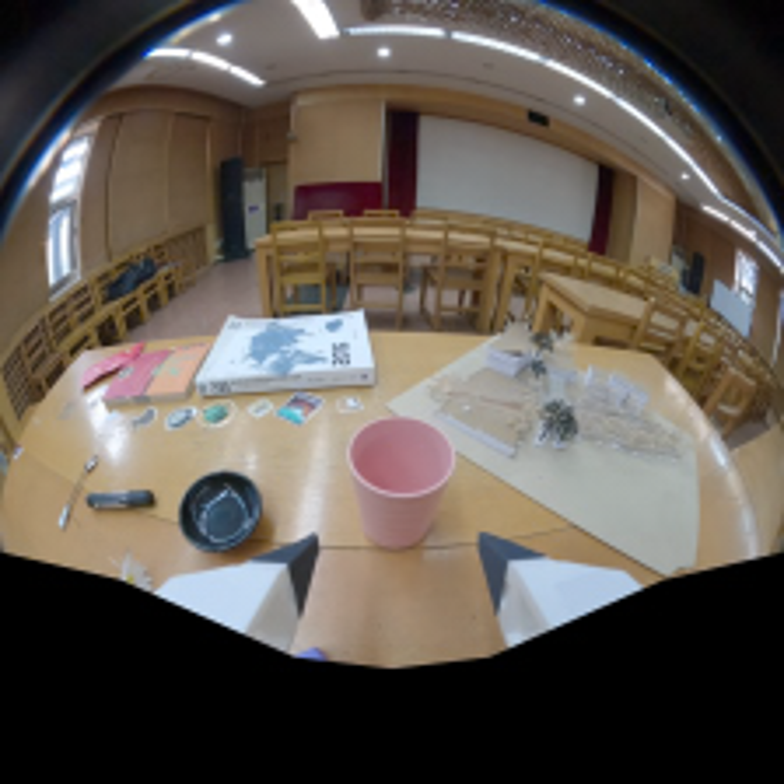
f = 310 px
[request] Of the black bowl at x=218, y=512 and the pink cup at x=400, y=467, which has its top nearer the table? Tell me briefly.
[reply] The one that's less tall is the black bowl.
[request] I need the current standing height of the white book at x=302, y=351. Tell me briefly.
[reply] The white book at x=302, y=351 rises 37 mm from the table.
